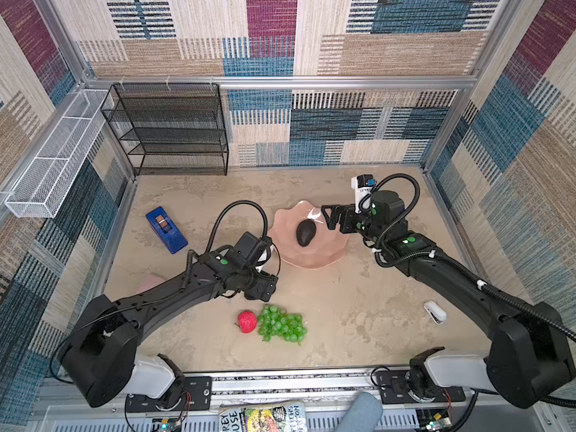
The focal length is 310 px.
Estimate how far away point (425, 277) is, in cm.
57.2
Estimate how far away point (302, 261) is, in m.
0.964
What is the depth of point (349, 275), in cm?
94.8
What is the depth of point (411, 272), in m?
0.598
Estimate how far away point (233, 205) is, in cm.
73.5
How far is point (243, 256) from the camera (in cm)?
65.7
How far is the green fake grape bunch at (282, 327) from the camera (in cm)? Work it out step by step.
Opposite edges: (257, 321), (306, 333)
True span ≈ 13.1 cm
Span in the image = √((306 - 257)² + (333 - 321)²) = 50 px
Depth = focal length · true span / span in the image = 310 · 13.1 / 50 = 81.2 cm
